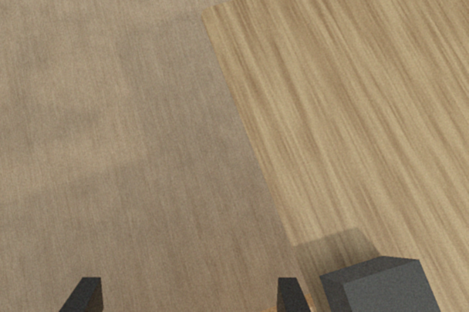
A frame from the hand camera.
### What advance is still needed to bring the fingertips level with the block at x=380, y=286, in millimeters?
51 mm

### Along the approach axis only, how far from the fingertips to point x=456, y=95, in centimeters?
15.3 cm

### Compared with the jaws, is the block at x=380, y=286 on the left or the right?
right

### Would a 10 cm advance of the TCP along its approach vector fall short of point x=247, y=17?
yes

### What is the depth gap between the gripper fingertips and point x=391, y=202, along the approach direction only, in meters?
0.112 m

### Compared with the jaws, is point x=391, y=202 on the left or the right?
right

